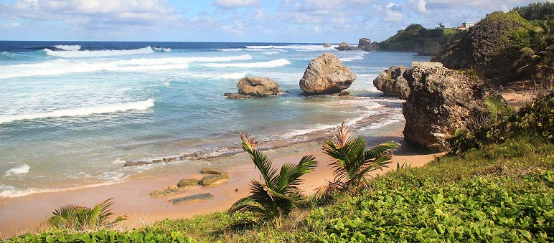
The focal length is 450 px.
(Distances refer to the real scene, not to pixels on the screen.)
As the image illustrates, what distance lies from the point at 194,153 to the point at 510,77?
15.5 meters

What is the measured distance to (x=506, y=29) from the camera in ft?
69.4

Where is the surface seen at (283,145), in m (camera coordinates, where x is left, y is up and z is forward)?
(-0.24, -0.96, 17.55)

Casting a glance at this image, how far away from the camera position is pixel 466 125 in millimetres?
13094

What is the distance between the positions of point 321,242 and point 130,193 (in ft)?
28.6

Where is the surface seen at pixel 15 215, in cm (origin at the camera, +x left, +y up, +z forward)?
(654, -235, 1120)

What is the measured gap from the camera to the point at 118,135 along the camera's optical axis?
750 inches

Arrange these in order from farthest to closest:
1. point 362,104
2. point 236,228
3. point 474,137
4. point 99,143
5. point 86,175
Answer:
point 362,104, point 99,143, point 86,175, point 474,137, point 236,228

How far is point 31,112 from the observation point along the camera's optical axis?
2272 cm

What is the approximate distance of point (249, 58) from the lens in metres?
73.4

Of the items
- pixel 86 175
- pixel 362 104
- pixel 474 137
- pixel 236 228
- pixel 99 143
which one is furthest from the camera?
pixel 362 104

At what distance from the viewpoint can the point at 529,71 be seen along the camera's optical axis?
67.0 feet

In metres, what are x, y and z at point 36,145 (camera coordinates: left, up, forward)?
(9.19, -0.91, 17.14)

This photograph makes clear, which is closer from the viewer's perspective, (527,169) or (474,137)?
(527,169)

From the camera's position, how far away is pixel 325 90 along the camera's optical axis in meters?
30.9

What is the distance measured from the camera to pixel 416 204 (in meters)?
6.20

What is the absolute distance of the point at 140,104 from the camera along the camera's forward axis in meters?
26.3

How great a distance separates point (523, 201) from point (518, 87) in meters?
17.4

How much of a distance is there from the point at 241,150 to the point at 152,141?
3.82m

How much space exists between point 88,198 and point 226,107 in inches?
593

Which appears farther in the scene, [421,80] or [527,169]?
[421,80]

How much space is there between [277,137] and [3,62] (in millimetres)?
42994

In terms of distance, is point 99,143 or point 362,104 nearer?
point 99,143
